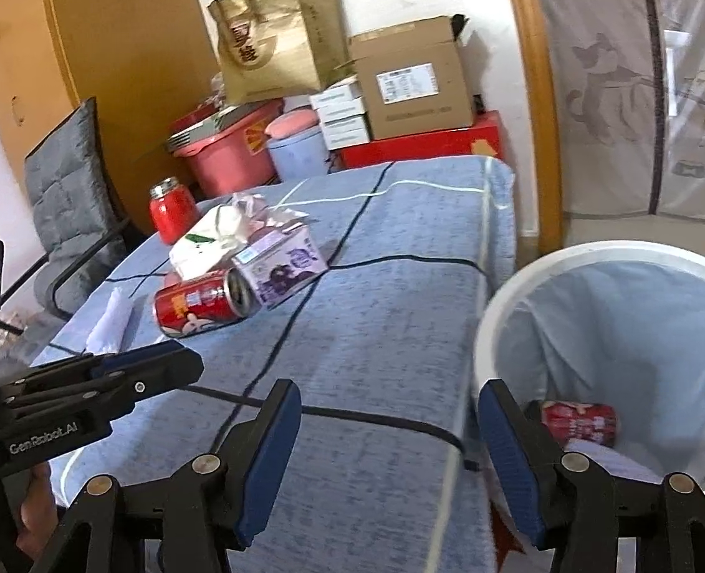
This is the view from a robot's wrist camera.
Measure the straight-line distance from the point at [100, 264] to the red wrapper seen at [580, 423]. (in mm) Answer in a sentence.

I get 842mm.

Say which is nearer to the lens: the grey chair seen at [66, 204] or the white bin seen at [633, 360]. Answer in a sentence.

It looks like the white bin is nearer.

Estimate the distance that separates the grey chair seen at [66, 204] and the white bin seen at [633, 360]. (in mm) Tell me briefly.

Roughly 1036mm.

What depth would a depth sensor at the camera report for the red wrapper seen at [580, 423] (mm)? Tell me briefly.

Depth: 271mm.

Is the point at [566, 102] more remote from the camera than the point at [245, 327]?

yep

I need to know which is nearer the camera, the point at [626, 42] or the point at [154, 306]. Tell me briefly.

Should be the point at [154, 306].

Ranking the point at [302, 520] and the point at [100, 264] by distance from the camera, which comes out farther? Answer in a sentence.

It would be the point at [100, 264].

